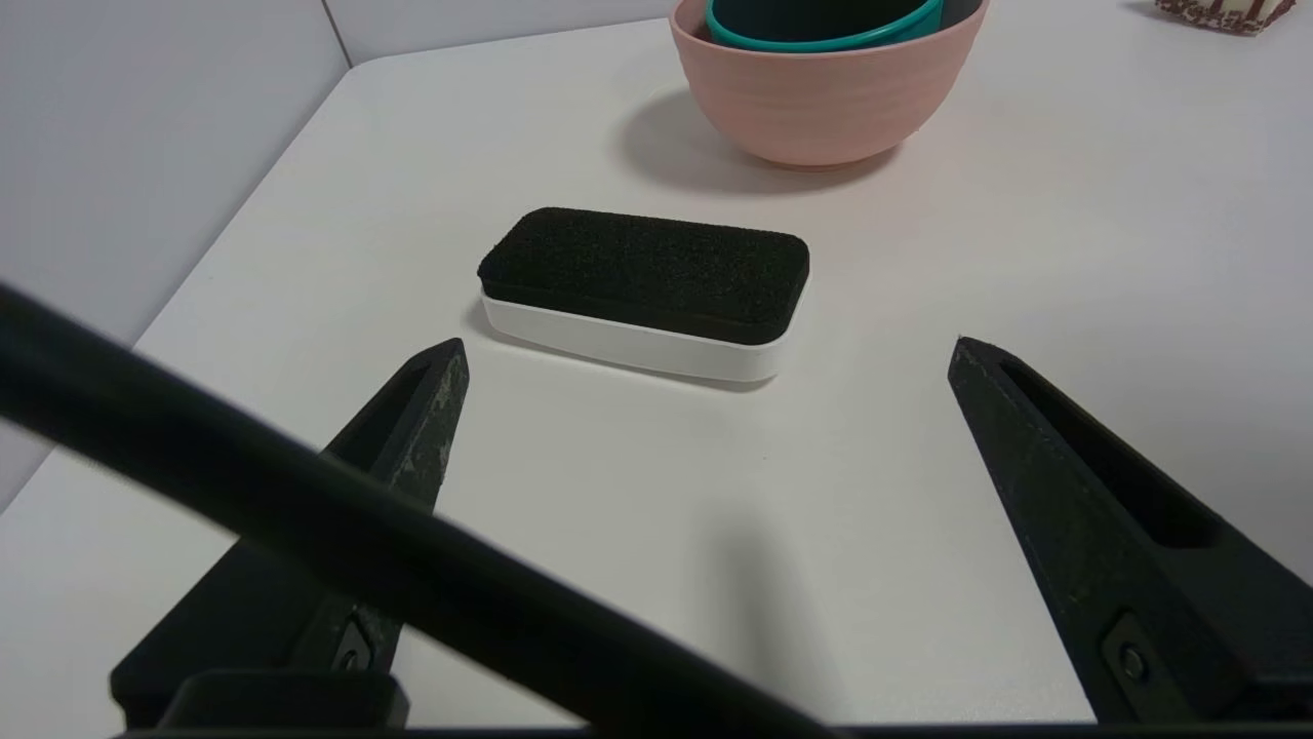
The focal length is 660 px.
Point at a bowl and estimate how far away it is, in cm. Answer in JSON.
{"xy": [813, 111], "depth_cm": 28.7}
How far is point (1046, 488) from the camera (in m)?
0.09
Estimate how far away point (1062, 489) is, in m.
0.09
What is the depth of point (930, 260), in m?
0.28
